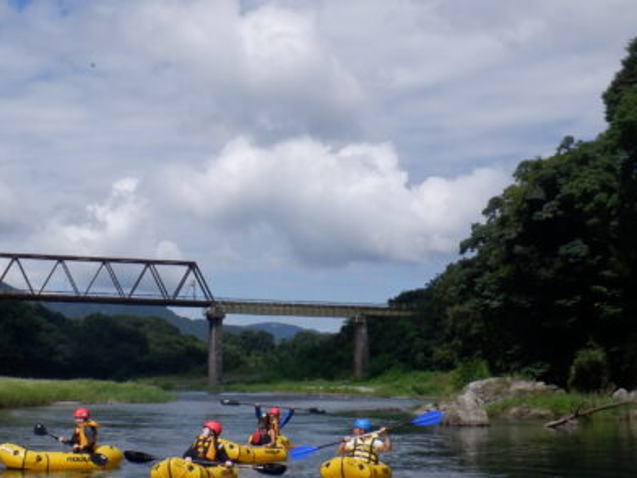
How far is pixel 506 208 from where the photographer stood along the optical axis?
6591 cm

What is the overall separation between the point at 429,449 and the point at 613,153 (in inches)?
1004

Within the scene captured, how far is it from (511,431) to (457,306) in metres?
34.6

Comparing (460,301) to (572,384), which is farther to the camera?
(460,301)

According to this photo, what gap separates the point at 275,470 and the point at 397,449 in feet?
37.0

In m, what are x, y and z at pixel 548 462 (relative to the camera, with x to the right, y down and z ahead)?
(6.02, 5.89, 30.71)

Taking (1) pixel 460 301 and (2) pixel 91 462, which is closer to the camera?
(2) pixel 91 462

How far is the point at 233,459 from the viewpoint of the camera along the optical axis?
2760cm

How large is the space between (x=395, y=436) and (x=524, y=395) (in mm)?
16552

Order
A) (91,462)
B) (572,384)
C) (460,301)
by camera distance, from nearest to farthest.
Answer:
(91,462) < (572,384) < (460,301)

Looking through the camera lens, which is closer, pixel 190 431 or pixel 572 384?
pixel 190 431

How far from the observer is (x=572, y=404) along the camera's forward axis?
52.5 metres

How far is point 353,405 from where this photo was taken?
226 ft

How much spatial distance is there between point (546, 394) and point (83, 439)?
34947 mm

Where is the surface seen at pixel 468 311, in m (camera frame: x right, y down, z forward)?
(9.68, 4.67, 74.52)

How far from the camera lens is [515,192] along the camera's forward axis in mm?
64809

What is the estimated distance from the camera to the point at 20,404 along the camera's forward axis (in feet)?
184

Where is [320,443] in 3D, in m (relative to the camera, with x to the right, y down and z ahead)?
(0.04, 6.67, 37.06)

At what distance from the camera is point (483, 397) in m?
60.2

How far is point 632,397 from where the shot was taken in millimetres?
50724

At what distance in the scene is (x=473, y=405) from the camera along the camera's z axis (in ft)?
165

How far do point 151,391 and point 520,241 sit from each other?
94.6 feet

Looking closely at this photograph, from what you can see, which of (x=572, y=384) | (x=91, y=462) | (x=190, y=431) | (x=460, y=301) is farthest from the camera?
(x=460, y=301)
